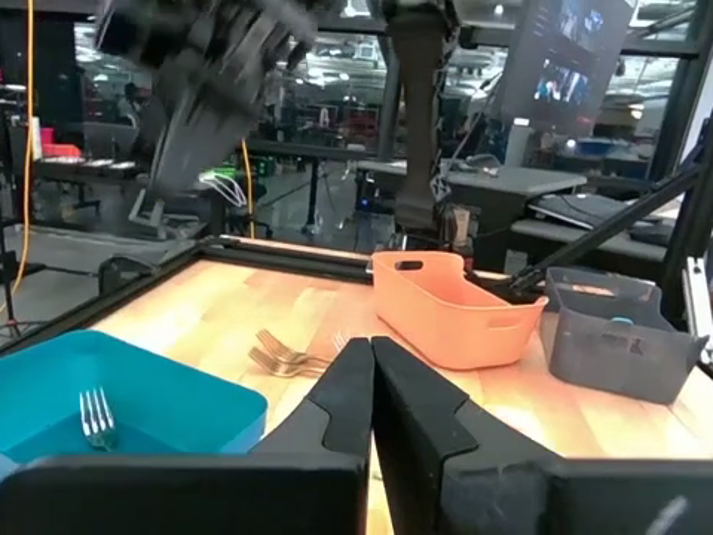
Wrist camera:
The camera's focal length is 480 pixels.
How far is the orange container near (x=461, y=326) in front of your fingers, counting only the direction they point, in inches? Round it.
14 in.
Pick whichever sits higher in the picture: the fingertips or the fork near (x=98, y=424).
The fingertips.
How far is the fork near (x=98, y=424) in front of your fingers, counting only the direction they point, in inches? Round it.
8 in.
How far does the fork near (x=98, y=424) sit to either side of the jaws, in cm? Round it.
18 cm to the left.
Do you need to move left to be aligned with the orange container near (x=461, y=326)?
No.
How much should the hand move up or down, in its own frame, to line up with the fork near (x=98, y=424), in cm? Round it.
18 cm down.
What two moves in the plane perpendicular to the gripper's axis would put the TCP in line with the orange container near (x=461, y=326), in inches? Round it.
5 in to the right; 7 in down.
